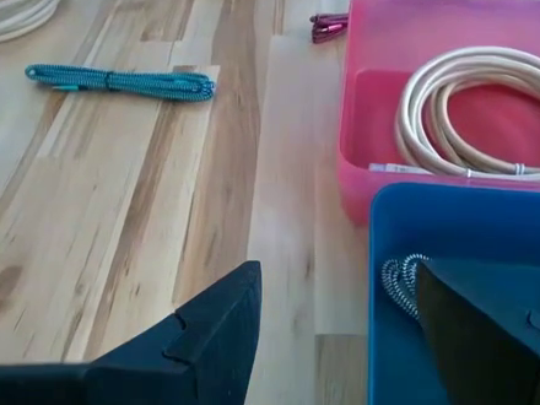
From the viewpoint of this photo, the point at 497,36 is 32.1 cm away.
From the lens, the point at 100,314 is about 25.0 cm away.
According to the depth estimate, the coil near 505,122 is 30.8 cm from the camera.
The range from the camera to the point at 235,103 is 35.0 cm.
